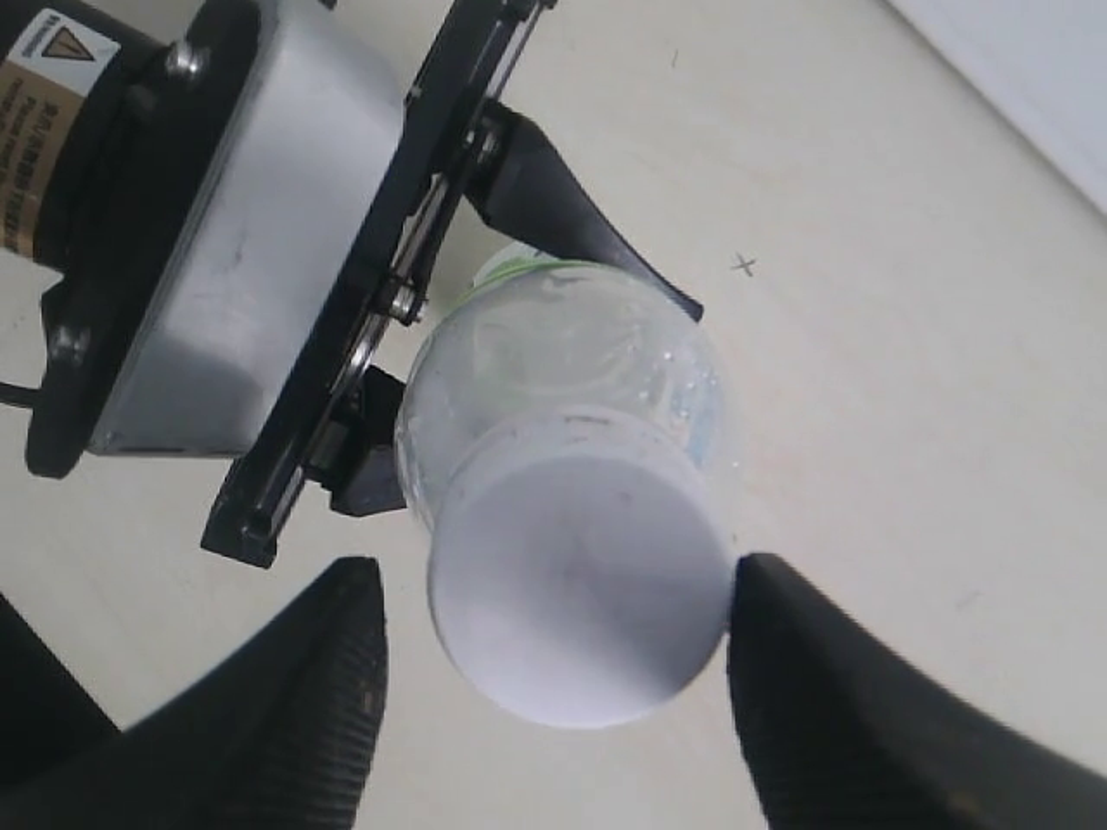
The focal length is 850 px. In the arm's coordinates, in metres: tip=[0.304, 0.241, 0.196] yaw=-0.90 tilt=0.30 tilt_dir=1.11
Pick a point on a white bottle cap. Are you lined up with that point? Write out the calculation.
White bottle cap: at (582, 583)
Spot straight below the gripper: (562, 621)
Error right in the picture ≈ 0.003 m
Error up in the picture ≈ 0.009 m
Picture right, in the arm's axes = (cos(yaw), sin(yaw)) = (cos(-0.90), sin(-0.90)) = (0.622, -0.783)
Picture up, in the arm's axes = (-sin(yaw), cos(yaw)) = (0.783, 0.622)
Move = error right * picture right + error up * picture up = 0.003 * (0.622, -0.783) + 0.009 * (0.783, 0.622) = (0.009, 0.003) m
Goal = tip + move = (0.304, 0.241) + (0.009, 0.003) = (0.313, 0.244) m
Distance to move = sqrt(0.009^2 + 0.003^2) = 0.009 m
Lined up (within 0.02 m)? 0.009 < 0.02, so yes
